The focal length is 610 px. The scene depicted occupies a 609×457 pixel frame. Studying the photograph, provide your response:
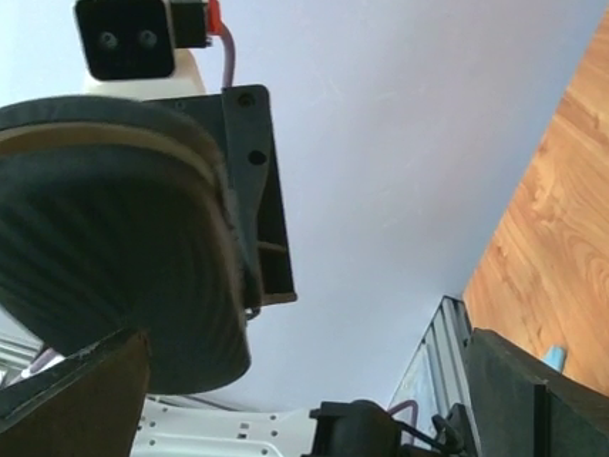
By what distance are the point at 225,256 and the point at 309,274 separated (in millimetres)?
678

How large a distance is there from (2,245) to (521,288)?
1.786ft

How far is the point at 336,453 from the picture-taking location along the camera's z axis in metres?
0.512

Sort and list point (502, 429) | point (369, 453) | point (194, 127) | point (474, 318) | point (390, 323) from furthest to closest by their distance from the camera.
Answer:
point (390, 323), point (474, 318), point (369, 453), point (194, 127), point (502, 429)

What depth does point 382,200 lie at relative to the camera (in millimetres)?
774

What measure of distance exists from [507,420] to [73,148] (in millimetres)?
99

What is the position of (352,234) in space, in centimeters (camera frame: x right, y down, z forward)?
(6.3, 0.8, 79.8)

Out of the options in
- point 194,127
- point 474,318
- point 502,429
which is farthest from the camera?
point 474,318

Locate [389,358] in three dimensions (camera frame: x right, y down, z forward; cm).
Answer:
(12.3, 18.7, 86.9)

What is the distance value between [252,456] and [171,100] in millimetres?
354

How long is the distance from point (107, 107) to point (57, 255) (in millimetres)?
33

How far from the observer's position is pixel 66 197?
0.400 ft

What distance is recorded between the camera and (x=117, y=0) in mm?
281

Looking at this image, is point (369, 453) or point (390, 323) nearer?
point (369, 453)

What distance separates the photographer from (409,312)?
0.837 m

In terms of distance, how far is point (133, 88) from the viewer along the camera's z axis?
30.4 cm

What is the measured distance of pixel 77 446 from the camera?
10.8 centimetres

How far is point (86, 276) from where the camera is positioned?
139 mm

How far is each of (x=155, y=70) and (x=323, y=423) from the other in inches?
13.94

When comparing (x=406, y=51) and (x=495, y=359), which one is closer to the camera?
(x=495, y=359)

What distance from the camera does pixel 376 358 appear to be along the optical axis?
870mm

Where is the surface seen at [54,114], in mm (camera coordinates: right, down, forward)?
(-50, -23, 126)

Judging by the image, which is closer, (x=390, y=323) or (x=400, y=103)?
(x=400, y=103)
